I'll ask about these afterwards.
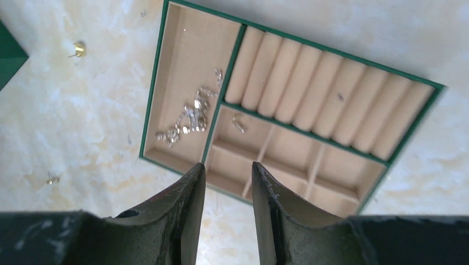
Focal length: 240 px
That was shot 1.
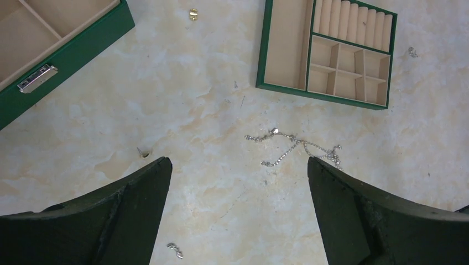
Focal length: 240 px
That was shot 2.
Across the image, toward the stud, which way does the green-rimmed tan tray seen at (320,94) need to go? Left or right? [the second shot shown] left
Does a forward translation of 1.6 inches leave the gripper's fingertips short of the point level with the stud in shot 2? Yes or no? Yes
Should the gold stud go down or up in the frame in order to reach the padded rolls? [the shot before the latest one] down
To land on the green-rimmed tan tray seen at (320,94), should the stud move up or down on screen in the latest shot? up
